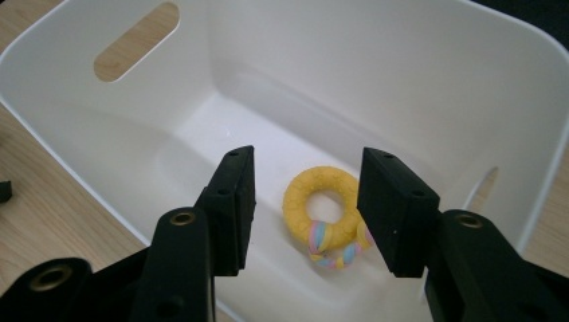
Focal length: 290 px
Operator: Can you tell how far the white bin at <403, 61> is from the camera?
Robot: about 197 millimeters
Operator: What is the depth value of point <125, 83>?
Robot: about 229 millimeters
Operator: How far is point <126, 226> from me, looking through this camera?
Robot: about 110 millimeters
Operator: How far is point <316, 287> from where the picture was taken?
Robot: about 231 millimeters
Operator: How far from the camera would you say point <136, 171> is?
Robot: about 261 millimeters
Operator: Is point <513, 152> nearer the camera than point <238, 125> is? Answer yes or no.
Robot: yes
